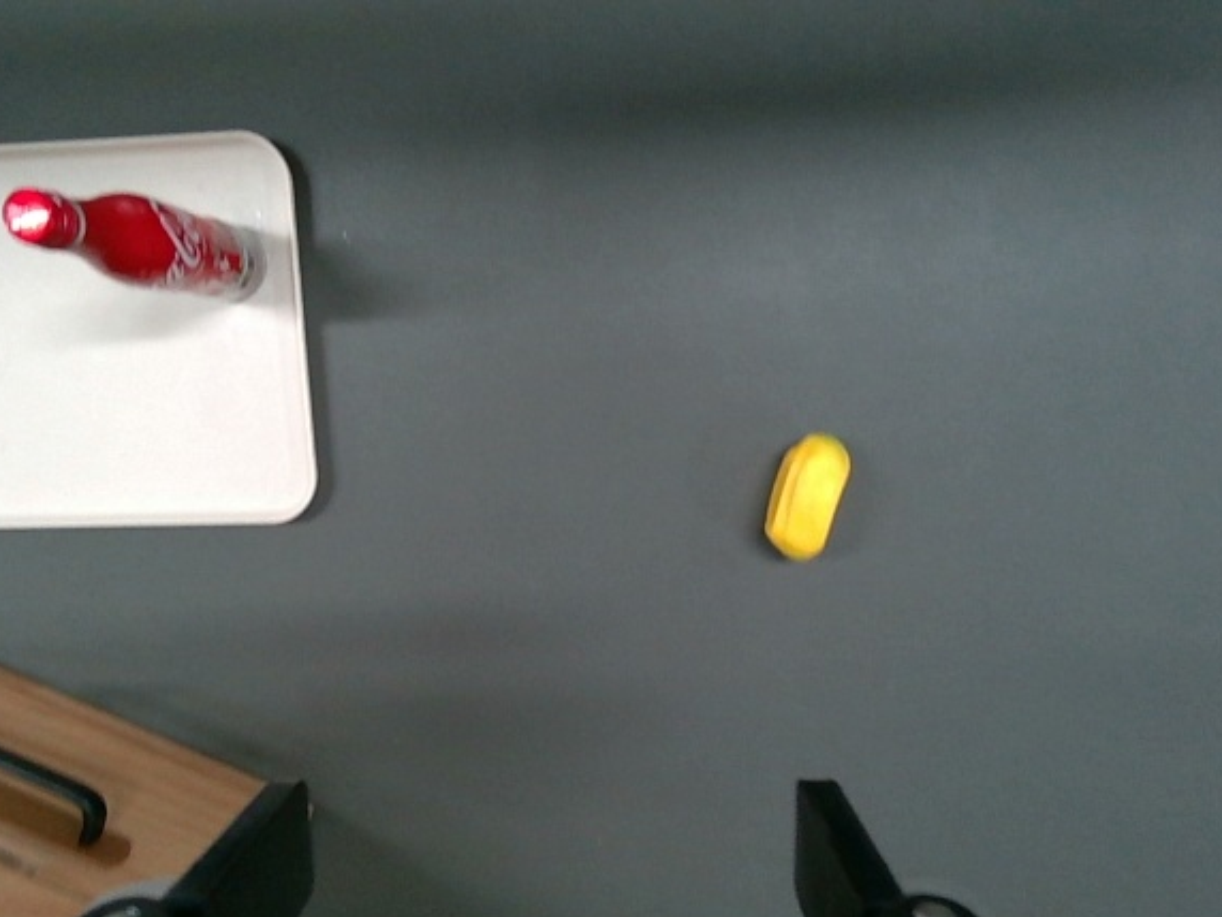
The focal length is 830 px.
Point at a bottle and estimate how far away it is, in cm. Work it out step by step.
Location: (142, 240)
Endpoints: (122, 280), (143, 198)
Size in the image = sqrt((143 - 122)^2 + (280 - 198)^2) = 85 px
Physical size: about 4.8 cm
Depth = focal length * physical size / size in the image = 830 * 4.8 / 85 = 46.9 cm
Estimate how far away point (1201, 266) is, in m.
0.543
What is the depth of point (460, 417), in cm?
58.4
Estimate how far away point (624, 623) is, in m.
0.602
